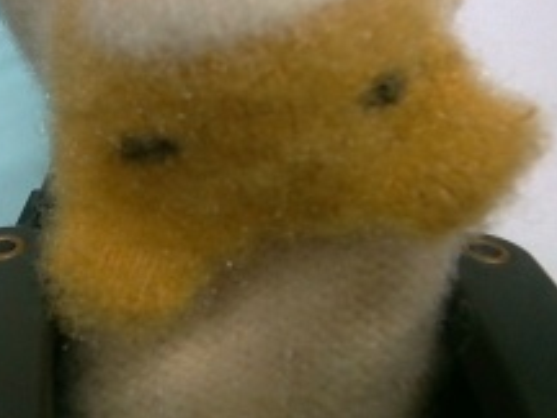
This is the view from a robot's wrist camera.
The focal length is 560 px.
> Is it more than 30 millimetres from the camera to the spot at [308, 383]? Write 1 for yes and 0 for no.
1
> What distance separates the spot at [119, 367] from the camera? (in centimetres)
Depth: 6.2 centimetres.
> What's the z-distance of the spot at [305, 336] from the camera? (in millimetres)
66 millimetres from the camera.
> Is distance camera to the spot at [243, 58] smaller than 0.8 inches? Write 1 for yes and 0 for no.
0
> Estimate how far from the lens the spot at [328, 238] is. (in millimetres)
Around 63 millimetres.
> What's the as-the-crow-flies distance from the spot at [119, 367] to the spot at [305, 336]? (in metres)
About 0.021 metres.
